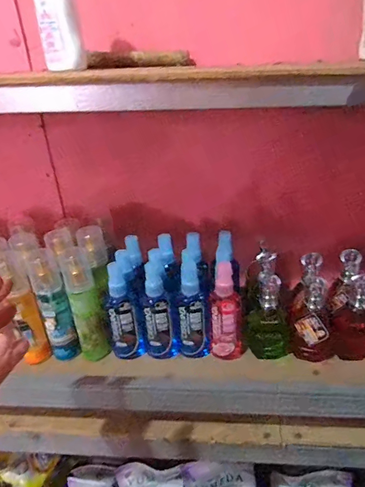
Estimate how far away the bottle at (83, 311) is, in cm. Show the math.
Edges: (70, 247), (100, 360)
Real size ≈ 15.8 cm
Apparent size = sqrt((100 - 70)^2 + (360 - 247)^2) = 117 px
Focal length ≈ 380 px
Depth = focal length * real size / apparent size = 380 * 15.8 / 117 = 51.3 cm
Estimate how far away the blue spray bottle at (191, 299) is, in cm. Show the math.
Edges: (186, 253), (194, 357)
Real size ≈ 14.1 cm
Apparent size = sqrt((194 - 186)^2 + (357 - 253)^2) = 104 px
Depth = focal length * real size / apparent size = 380 * 14.1 / 104 = 51.5 cm
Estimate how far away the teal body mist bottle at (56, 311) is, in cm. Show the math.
Edges: (35, 249), (71, 359)
Real size ≈ 15.6 cm
Apparent size = sqrt((71 - 35)^2 + (359 - 249)^2) = 116 px
Depth = focal length * real size / apparent size = 380 * 15.6 / 116 = 51.1 cm
